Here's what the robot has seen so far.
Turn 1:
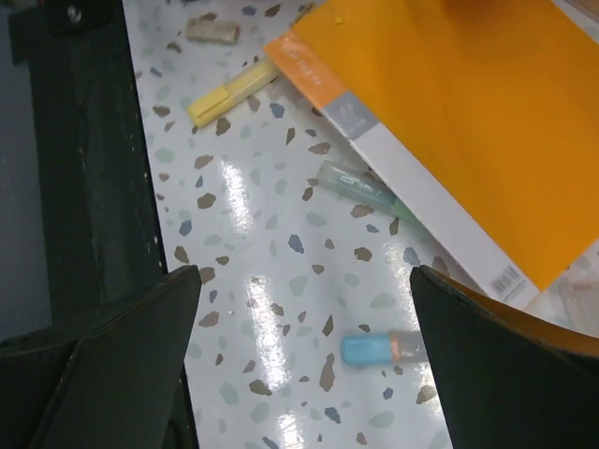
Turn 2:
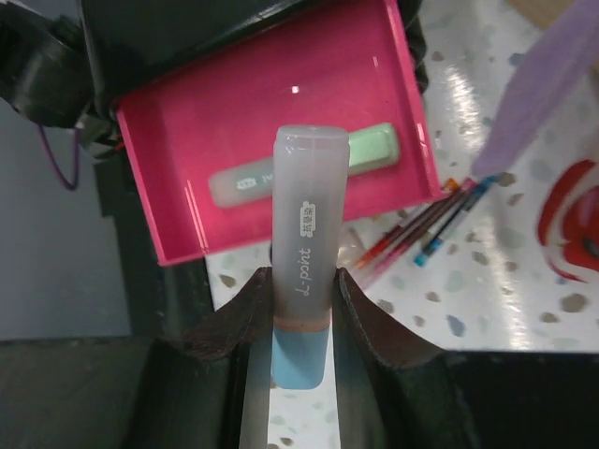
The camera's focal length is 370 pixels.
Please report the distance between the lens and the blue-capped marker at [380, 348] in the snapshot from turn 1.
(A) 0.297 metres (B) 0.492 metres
(A)
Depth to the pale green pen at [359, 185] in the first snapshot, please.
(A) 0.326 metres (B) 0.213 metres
(A)
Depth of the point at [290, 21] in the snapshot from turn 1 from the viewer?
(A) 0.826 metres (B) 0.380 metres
(B)
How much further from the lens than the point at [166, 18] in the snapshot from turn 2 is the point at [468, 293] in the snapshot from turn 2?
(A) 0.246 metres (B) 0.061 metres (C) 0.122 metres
(C)
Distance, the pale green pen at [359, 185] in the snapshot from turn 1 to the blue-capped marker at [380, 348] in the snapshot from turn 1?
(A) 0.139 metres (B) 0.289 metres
(A)
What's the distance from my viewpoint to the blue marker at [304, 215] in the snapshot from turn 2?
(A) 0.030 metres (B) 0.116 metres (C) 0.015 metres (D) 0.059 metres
(B)
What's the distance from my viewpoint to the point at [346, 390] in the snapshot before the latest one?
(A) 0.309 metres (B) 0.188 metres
(A)
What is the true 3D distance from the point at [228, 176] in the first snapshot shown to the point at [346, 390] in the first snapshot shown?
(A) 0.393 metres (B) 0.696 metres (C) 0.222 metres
(C)
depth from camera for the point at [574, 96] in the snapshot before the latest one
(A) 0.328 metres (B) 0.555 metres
(A)
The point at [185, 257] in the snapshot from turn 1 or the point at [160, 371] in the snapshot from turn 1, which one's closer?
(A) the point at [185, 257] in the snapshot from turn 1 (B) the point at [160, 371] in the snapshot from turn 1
(B)
